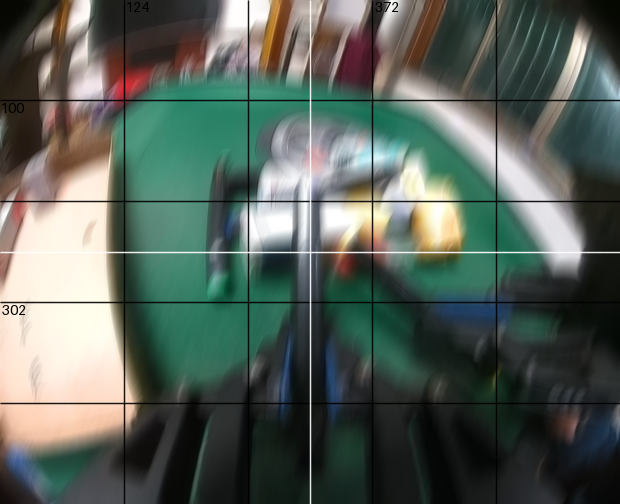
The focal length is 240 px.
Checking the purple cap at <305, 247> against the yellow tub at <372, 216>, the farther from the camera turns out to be the yellow tub.
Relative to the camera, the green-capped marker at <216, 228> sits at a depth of 0.16 m.
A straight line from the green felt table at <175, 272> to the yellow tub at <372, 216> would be 0.15 m long.
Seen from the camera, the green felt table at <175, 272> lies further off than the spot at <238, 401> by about 0.09 m.
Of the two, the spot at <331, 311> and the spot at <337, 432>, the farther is the spot at <331, 311>.
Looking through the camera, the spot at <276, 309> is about 0.15 m away.
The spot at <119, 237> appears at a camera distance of 0.15 m.
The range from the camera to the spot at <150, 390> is 0.10 m.
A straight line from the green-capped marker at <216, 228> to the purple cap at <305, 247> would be 0.09 m long.
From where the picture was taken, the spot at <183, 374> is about 0.11 m away.
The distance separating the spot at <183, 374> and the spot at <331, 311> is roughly 0.10 m.
